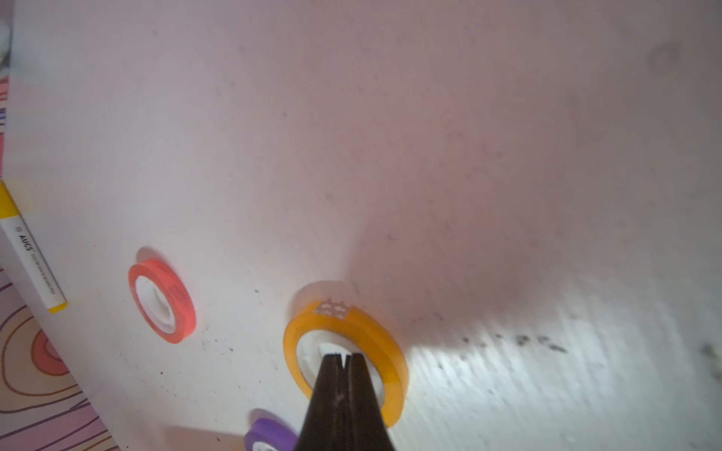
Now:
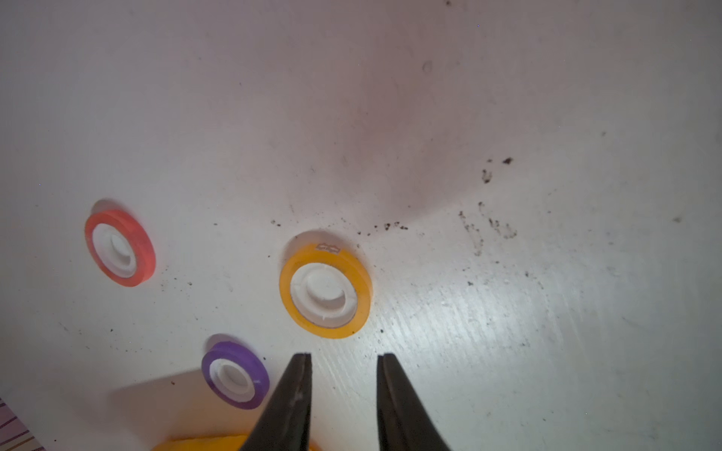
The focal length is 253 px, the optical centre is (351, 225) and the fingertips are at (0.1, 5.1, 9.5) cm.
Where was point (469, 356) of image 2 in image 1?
out of view
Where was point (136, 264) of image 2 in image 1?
[175, 322]
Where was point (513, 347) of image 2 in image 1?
out of view
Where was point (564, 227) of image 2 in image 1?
out of view
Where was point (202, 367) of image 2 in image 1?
[245, 439]
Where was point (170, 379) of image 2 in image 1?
[216, 435]
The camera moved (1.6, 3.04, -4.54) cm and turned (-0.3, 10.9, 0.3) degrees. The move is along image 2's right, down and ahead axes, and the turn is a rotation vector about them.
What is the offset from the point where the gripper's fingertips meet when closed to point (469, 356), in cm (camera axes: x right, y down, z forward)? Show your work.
Match in image 1: out of view, so can't triangulate
Depth: about 13.8 cm
Right of the camera: about 6.5 cm
Down from the camera: about 6.6 cm
From the fingertips = (right, down, depth) - fingertips = (6.5, 6.6, 13.8) - (0.1, 5.1, 9.5) = (6.4, 1.5, 4.3) cm
Is that point where the fingertips would close? no
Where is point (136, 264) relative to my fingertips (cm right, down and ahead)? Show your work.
Match in image 1: (175, 322)
Lens distortion: small
Corrected for the turn = (175, 322) rotated by (0.3, -10.9, -0.3) degrees = (93, 339)
Parallax in y = 339 - 264 = 75 px
Pixels from centre = 339 - 225 = 114 px
Depth = (focal length * move down - pixels from centre * move ahead) / parallax = (253 * 3.04 - 114 * (-4.54)) / 75 = (769.12 - (-517.56)) / 75 = 1286.68 / 75 = 17.2 cm
Right of the camera: about -14.6 cm
Down from the camera: about 2.5 cm
From the fingertips = (right, down, depth) - fingertips = (-14.6, 2.5, 17.2) - (0.1, 5.1, 9.5) = (-14.7, -2.6, 7.7) cm
Is that point where the fingertips would close? no
